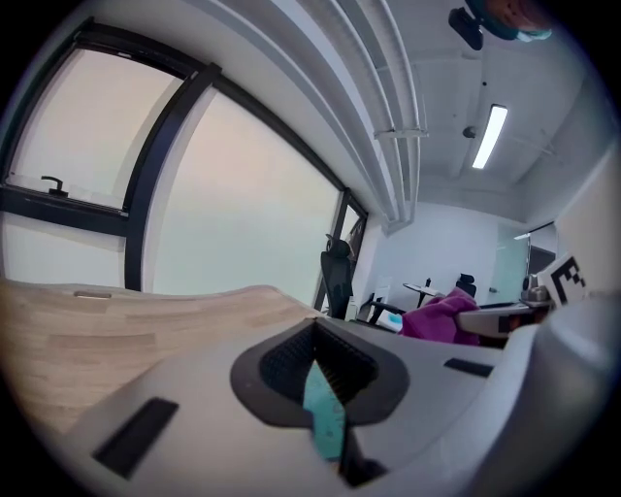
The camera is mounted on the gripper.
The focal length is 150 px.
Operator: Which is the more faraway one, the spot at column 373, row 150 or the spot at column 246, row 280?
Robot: spot at column 373, row 150
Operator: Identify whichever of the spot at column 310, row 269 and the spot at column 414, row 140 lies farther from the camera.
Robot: spot at column 310, row 269
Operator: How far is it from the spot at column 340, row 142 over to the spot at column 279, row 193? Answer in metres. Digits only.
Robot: 0.597
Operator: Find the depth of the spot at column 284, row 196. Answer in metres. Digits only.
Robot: 1.095
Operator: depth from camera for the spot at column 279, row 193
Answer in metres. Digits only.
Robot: 1.051
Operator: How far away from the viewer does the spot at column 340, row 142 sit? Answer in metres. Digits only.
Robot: 0.937
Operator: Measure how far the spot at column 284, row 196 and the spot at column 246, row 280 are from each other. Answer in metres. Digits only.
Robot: 0.685
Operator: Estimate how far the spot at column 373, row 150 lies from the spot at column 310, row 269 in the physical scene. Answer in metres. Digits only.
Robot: 1.376
